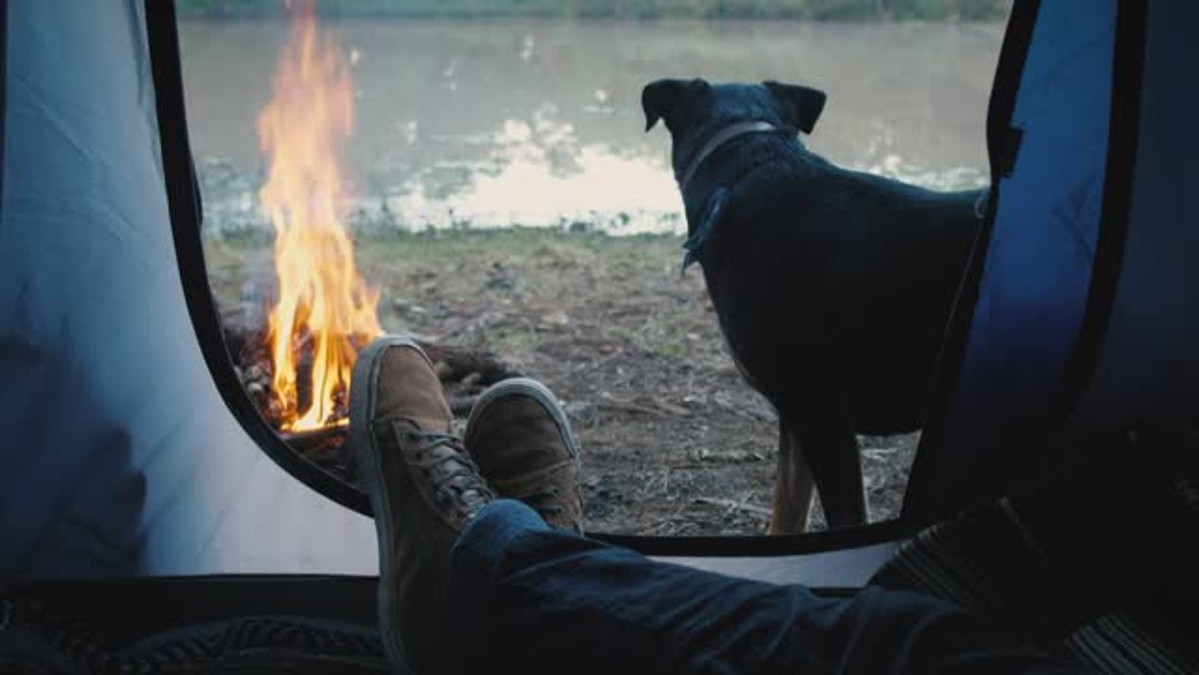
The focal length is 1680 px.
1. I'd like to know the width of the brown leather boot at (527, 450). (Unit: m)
0.11 m
